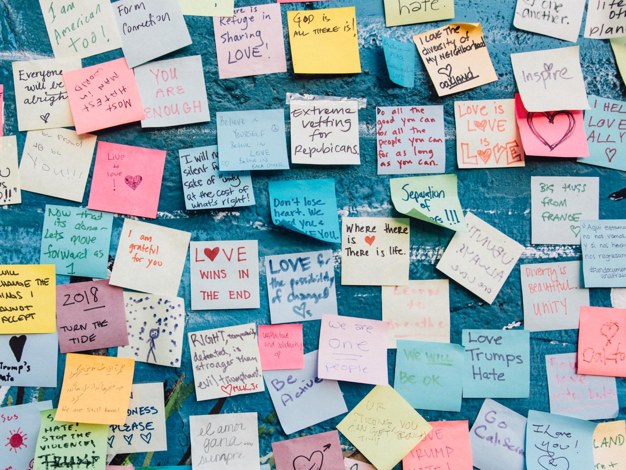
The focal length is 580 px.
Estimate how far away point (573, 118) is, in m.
0.667
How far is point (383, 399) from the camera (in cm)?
67.0
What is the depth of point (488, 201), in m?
0.671
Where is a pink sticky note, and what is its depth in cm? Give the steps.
Position in the image: (103, 96)
Opposite edges: (67, 95), (140, 96)
Apparent size = √((140 - 67)² + (96 - 95)²) = 73 px
Actual size ≈ 7.9 cm
Distance = focal length × actual size / apparent size = 580 × 7.9 / 73 = 62.8 cm
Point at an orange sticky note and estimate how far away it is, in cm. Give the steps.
Position in the image: (95, 390)
Opposite edges: (56, 418), (134, 362)
Apparent size = √((134 - 56)² + (418 - 362)²) = 96 px
Actual size ≈ 10.7 cm
Distance = focal length × actual size / apparent size = 580 × 10.7 / 96 = 64.6 cm
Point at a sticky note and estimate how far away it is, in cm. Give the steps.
Position in the image: (480, 258)
Opposite edges: (466, 213), (492, 301)
Apparent size = √((492 - 466)² + (301 - 213)²) = 92 px
Actual size ≈ 10.5 cm
Distance = focal length × actual size / apparent size = 580 × 10.5 / 92 = 66.2 cm
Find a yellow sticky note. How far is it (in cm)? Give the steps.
Position in the image: (384, 427)
Opposite edges: (347, 414), (420, 441)
Apparent size = √((420 - 347)² + (441 - 414)²) = 78 px
Actual size ≈ 8.9 cm
Distance = focal length × actual size / apparent size = 580 × 8.9 / 78 = 66.2 cm
